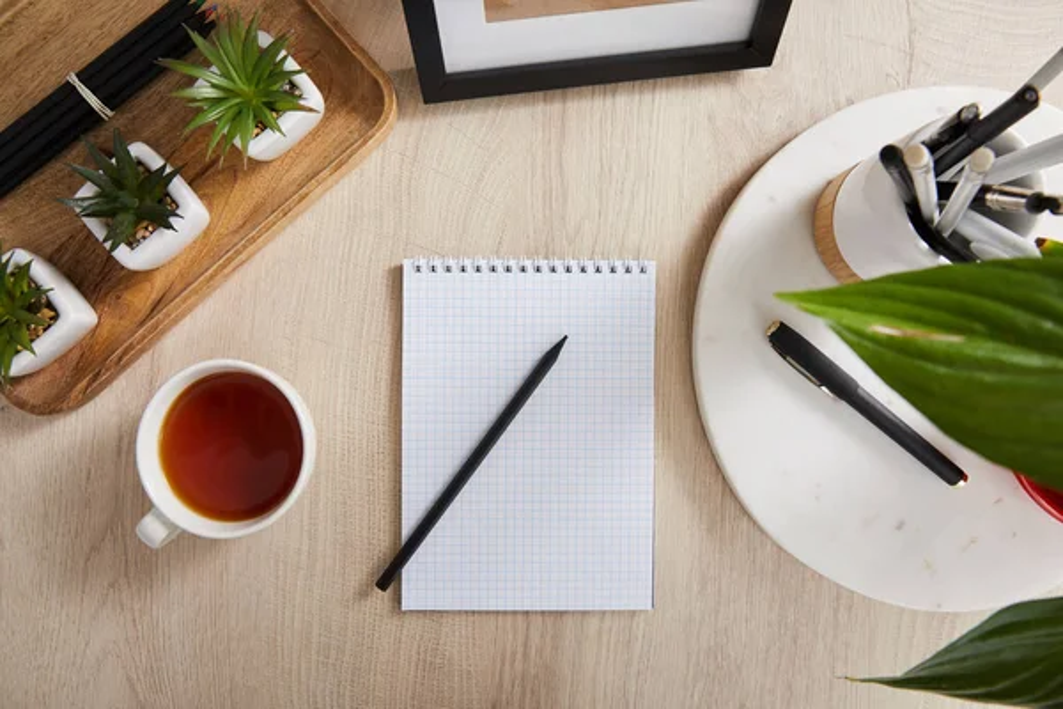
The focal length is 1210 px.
I'm about to grab the spiral notebook at (551, 447). How wide is it, in millimeters? Answer in a sentence.
The breadth of the spiral notebook at (551, 447) is about 147 mm.
Edge to edge, how wide is the white ceramic mug at (158, 483), in millimeters? Answer in a sentence.
The white ceramic mug at (158, 483) is approximately 94 mm in width.
Tell me if the black pen on tray at (858, 399) would slide into a 25 mm opening without touching the sides.
yes
Tell me the distance between the camera and the black pencil at (472, 465). Answer in millimeters. Answer in a sentence.
Relative to the camera, the black pencil at (472, 465) sits at a depth of 709 mm.
